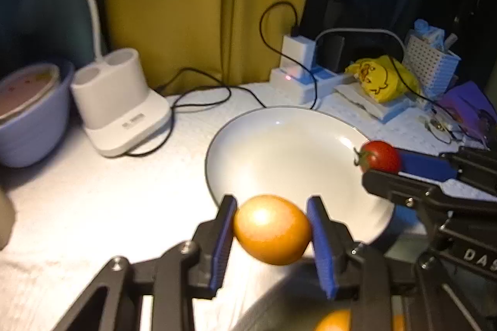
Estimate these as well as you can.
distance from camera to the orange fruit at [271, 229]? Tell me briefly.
Approximately 9.7 centimetres.
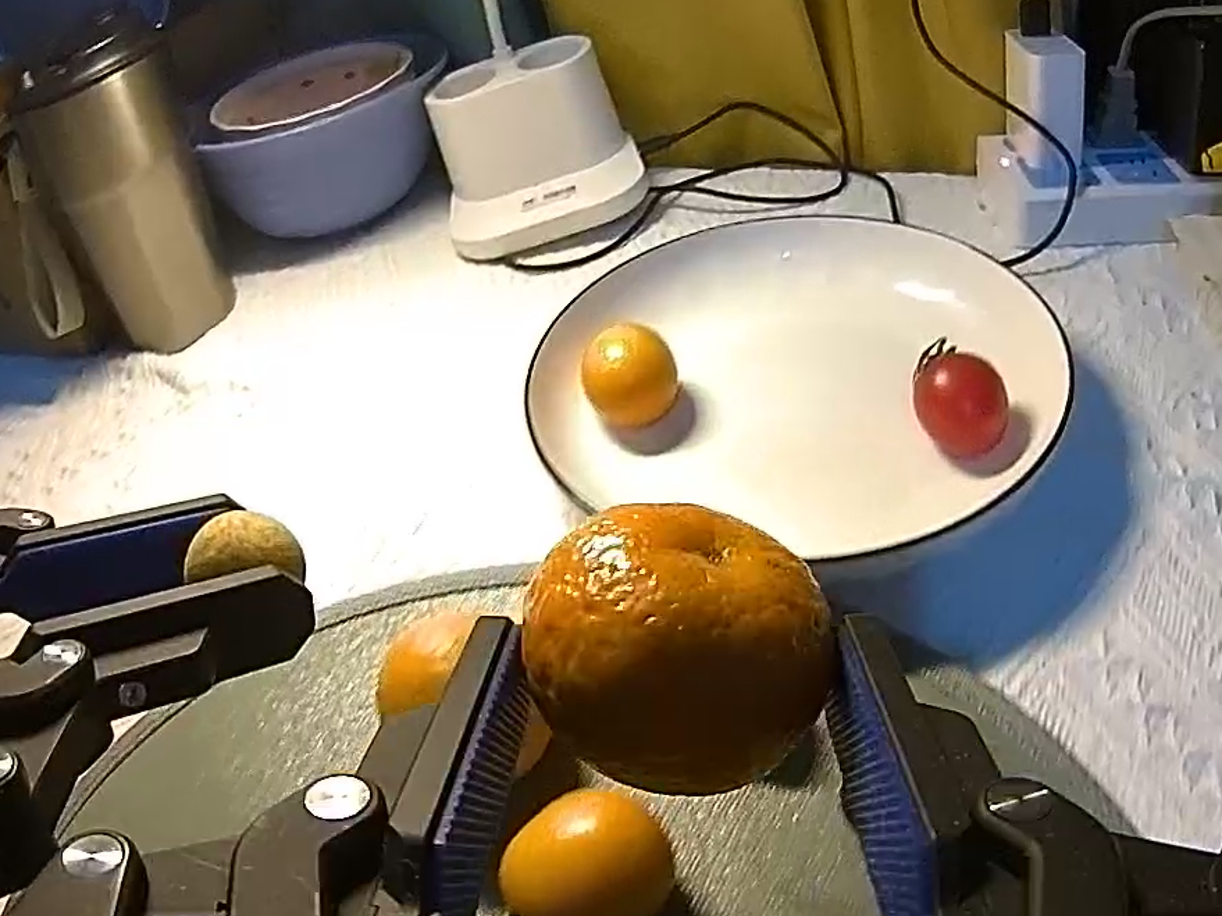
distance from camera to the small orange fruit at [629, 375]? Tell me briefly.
Approximately 27.8 centimetres.
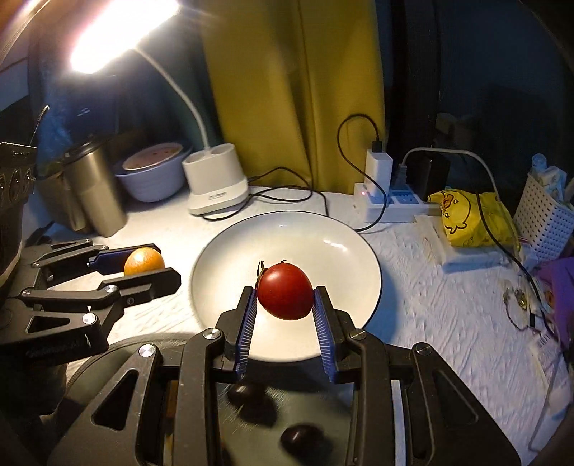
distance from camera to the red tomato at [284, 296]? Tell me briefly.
Approximately 11.1 centimetres.
